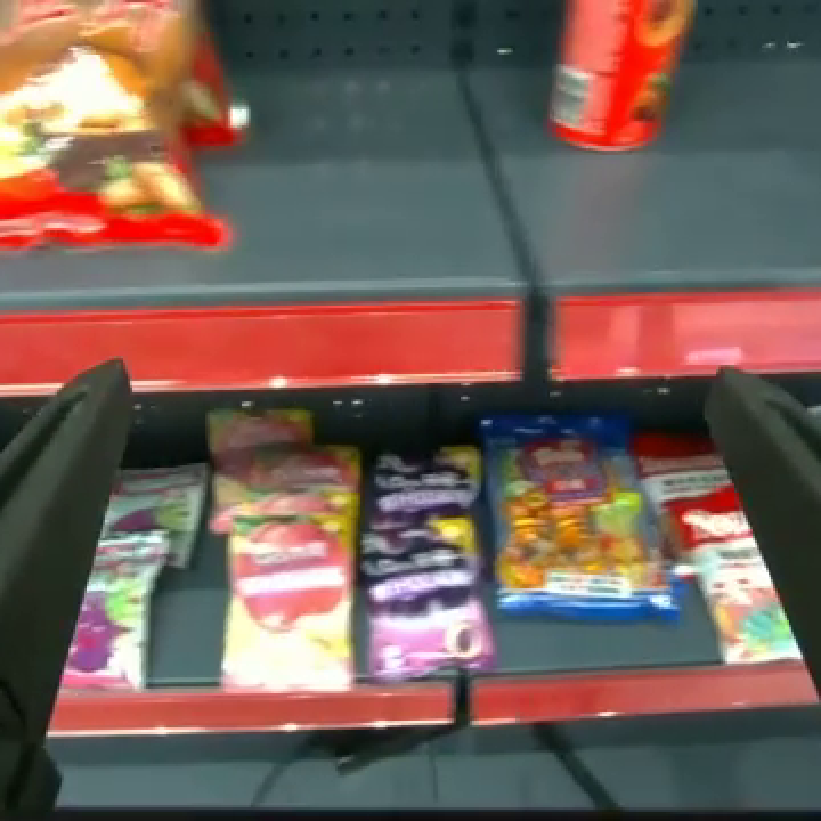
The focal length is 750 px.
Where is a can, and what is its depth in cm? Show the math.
Pixel: (610, 80)
Opposite edges: (563, 61), (668, 79)
Size in the image = sqrt((668 - 563)**2 + (79 - 61)**2) = 107 px
Physical size ~ 6.2 cm
Depth = focal length * physical size / size in the image = 750 * 6.2 / 107 = 43.5 cm
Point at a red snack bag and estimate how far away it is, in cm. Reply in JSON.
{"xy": [42, 147], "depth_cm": 37.3}
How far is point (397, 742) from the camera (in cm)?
94.5
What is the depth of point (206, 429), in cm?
81.6
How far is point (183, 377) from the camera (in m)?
0.36
